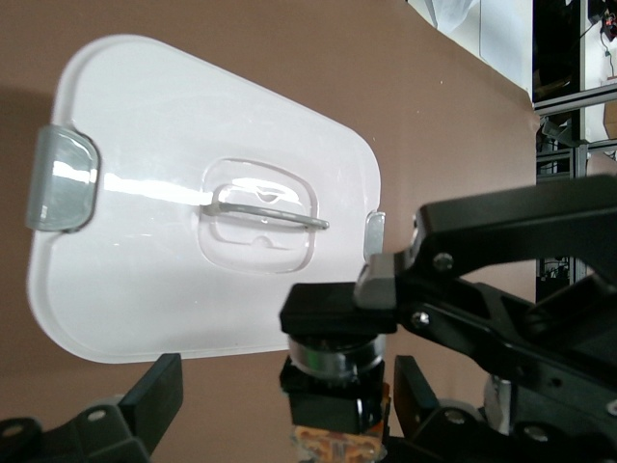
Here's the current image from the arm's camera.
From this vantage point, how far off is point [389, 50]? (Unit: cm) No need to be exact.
70 centimetres.
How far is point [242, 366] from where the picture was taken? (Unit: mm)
494 millimetres.
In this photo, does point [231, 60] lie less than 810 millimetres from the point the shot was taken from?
Yes.
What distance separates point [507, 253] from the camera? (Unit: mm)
85 millimetres.
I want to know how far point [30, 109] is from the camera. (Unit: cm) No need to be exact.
35 centimetres.
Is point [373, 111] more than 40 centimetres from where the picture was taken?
Yes.
